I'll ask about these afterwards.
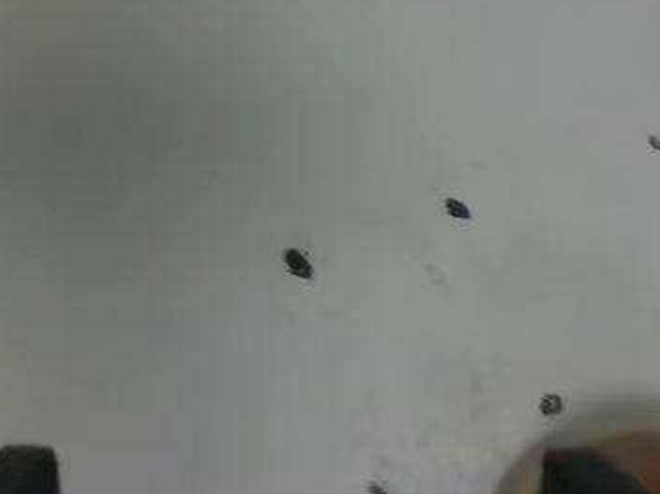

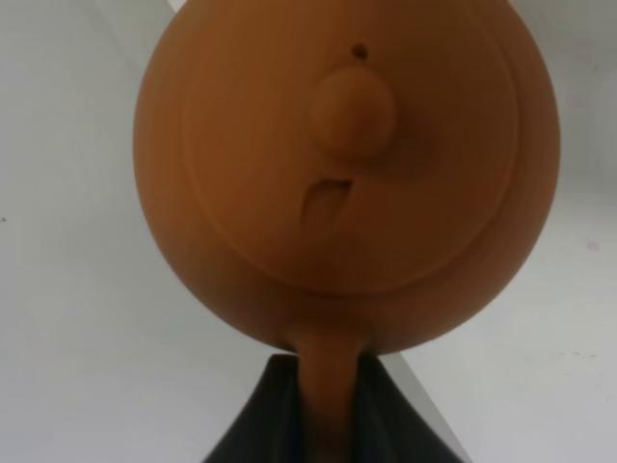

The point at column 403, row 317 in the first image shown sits 39.4 cm from the camera.
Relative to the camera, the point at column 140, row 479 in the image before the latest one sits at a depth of 36.8 cm.
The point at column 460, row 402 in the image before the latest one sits 38.8 cm from the camera.
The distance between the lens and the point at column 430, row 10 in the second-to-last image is 42.9 cm.
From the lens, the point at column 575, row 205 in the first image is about 41.3 cm away.
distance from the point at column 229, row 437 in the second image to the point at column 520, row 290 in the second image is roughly 18.9 cm
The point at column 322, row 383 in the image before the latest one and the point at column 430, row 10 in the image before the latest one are 14.7 cm apart.
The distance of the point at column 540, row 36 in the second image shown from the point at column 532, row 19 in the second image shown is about 0.6 cm.
